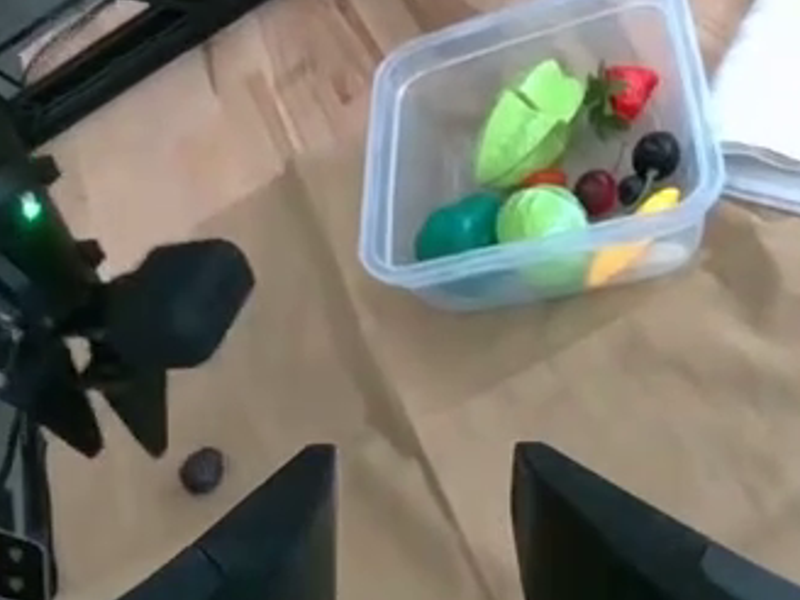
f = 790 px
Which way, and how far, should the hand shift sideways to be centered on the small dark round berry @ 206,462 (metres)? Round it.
Left: 0.10 metres.
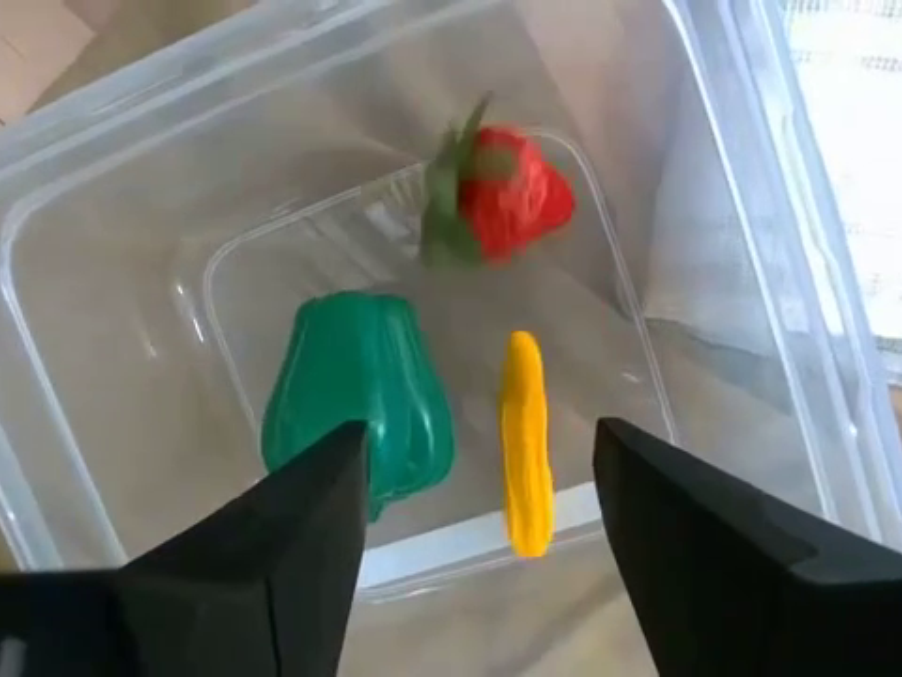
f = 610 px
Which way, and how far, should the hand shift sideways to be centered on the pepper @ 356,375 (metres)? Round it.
Left: 0.03 metres.
